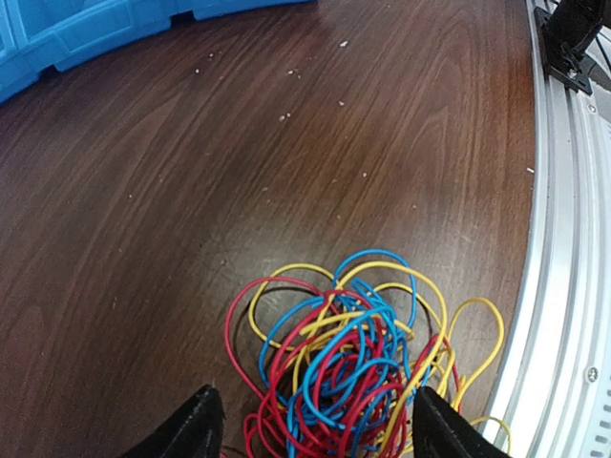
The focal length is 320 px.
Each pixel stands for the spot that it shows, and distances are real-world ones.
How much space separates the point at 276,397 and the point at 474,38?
1.197 feet

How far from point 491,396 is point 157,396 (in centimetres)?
18.2

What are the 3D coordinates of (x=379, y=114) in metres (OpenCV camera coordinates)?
(0.046, -0.087, 0.211)

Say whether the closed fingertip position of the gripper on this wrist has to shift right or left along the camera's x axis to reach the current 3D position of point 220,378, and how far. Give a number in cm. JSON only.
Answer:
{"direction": "left", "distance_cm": 4.8}

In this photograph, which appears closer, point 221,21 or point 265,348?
point 265,348

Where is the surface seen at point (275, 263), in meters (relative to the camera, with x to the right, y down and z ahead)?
(-0.020, 0.013, 0.170)

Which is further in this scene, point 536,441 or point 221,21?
point 221,21

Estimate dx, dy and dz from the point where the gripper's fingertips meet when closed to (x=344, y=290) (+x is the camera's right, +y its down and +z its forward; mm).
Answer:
(14, -28, 61)

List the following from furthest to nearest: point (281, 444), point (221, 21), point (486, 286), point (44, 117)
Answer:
point (221, 21) > point (44, 117) > point (486, 286) > point (281, 444)

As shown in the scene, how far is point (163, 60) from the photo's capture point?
22.7 centimetres

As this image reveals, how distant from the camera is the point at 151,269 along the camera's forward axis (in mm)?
165

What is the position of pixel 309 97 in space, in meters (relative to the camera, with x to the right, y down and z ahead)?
(-0.003, -0.100, 0.213)

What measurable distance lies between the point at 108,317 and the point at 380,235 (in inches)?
6.40

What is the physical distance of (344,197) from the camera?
0.609ft

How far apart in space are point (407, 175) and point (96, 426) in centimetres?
23.9

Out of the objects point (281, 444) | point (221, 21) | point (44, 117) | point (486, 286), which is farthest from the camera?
point (221, 21)

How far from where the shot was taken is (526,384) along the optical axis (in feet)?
0.49

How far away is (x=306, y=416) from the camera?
129 millimetres

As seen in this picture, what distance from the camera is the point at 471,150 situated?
206 millimetres

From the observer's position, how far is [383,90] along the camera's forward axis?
22.1 cm

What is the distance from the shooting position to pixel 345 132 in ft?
0.67

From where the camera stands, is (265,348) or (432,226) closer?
(265,348)

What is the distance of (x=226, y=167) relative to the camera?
0.19m

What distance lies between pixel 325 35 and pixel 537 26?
319mm

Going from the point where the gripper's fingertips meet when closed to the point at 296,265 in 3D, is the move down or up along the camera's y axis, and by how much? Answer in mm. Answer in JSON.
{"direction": "up", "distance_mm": 39}

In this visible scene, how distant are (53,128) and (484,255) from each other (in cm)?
34.0

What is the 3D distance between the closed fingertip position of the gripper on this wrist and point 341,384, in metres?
0.04
